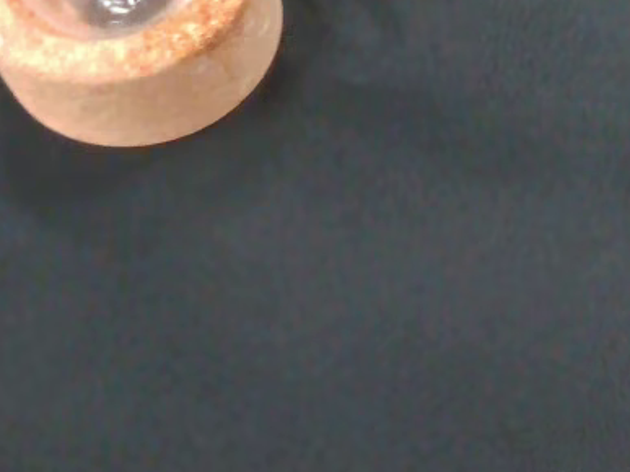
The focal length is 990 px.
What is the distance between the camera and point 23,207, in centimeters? 26.7
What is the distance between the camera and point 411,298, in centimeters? 24.3
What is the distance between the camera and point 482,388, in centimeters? 23.0
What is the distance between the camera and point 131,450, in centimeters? 23.3
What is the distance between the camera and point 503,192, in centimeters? 25.3
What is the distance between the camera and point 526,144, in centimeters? 25.9
